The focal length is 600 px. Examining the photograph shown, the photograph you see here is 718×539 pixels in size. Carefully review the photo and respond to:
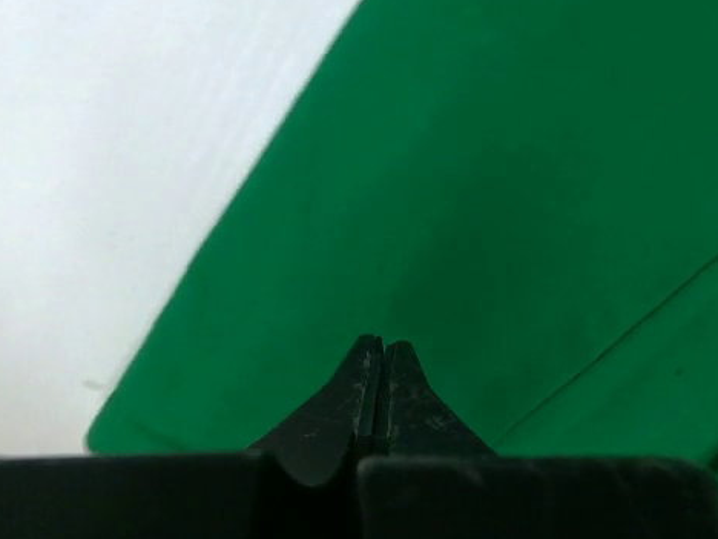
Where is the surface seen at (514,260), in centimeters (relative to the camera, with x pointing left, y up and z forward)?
(-4.1, 0.2, 15.6)

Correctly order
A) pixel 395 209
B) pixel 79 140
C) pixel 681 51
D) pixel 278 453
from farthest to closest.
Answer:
1. pixel 79 140
2. pixel 395 209
3. pixel 681 51
4. pixel 278 453

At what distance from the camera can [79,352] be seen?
20.6 centimetres

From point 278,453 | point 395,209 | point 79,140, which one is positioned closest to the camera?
point 278,453

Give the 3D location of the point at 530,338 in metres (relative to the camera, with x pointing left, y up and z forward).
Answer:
(-0.047, -0.019, 0.161)

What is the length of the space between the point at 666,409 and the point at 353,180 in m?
0.10

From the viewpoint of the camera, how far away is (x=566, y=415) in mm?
164

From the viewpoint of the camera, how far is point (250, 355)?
0.617ft

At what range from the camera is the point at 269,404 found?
7.53 inches

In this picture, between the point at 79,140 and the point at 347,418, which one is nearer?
the point at 347,418

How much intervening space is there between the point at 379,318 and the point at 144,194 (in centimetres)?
7.8

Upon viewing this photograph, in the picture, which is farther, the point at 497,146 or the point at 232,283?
the point at 232,283

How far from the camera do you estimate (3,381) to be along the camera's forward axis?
218 millimetres

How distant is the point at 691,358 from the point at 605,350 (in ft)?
0.07

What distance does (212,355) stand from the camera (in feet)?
0.63

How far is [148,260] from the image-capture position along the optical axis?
0.616ft

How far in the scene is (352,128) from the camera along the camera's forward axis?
0.16m

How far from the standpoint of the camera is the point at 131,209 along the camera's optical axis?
0.18 m

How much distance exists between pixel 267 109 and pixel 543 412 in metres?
0.11

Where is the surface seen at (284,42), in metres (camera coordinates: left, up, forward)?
(0.019, 0.058, 0.157)

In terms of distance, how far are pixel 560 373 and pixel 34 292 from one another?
0.17 m

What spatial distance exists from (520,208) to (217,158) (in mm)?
85

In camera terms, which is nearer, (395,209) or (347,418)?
(347,418)
